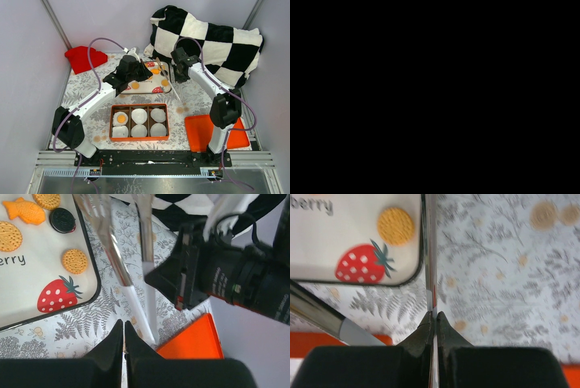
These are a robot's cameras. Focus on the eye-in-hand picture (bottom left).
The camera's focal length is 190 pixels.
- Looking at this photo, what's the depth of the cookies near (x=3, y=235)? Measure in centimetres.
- 29.3 cm.
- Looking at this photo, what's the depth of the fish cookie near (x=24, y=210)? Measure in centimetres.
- 31.2 cm.
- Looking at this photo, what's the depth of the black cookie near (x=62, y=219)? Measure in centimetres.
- 35.4 cm.
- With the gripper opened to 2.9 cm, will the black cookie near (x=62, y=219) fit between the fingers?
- No.
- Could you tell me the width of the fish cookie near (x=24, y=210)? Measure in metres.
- 0.032 m.
